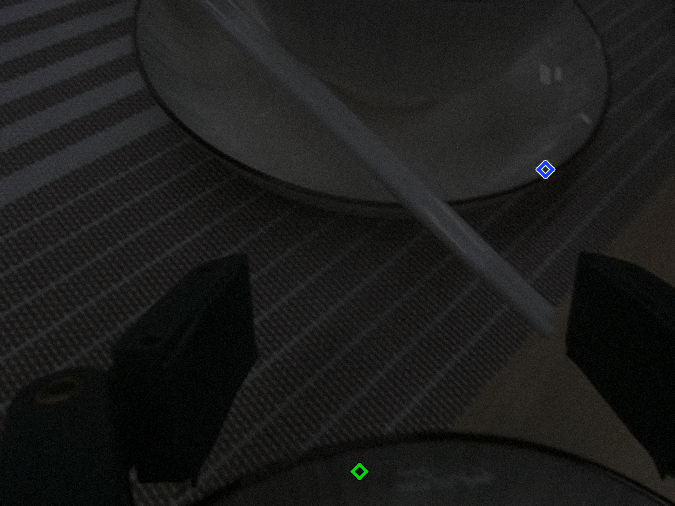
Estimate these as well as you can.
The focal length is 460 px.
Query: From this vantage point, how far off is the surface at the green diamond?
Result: approx. 92 millimeters
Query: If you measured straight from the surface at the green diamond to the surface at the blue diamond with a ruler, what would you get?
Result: approx. 110 millimeters
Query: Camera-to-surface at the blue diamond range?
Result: approx. 146 millimeters
